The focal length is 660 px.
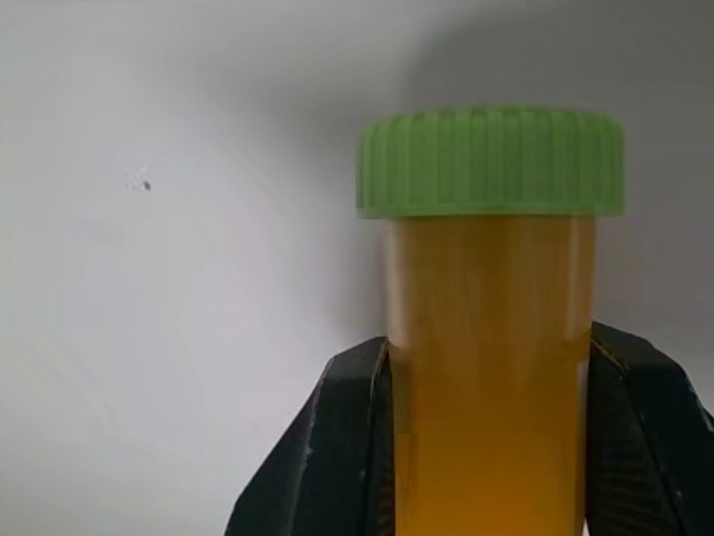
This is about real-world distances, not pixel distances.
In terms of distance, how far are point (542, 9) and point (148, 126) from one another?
68mm

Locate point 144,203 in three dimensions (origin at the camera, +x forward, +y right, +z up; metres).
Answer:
(0.118, -0.036, 0.011)

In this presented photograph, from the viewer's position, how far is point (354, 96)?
11.1cm

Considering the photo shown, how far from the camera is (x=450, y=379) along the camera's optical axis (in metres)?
0.078

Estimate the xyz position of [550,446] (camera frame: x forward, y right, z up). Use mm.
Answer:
(78, 24, -22)

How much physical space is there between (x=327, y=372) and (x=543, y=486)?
0.030 meters

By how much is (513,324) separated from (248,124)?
6.1cm

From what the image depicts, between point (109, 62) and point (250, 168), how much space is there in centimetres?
3.1

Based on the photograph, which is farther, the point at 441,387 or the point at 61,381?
the point at 61,381

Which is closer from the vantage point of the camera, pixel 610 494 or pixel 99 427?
pixel 610 494

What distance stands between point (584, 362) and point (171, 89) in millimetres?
81

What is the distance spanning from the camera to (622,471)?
0.228 feet

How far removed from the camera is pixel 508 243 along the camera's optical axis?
0.075 m

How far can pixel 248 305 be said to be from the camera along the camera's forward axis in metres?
0.116

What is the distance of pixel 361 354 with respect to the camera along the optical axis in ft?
0.279

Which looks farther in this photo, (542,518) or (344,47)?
(344,47)

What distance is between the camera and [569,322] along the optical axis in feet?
0.254

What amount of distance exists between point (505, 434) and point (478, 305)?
0.052 ft

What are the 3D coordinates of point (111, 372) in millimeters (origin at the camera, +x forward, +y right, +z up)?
(121, -44, -19)

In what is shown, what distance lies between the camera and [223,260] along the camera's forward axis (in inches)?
4.56

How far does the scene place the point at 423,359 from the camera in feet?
0.262
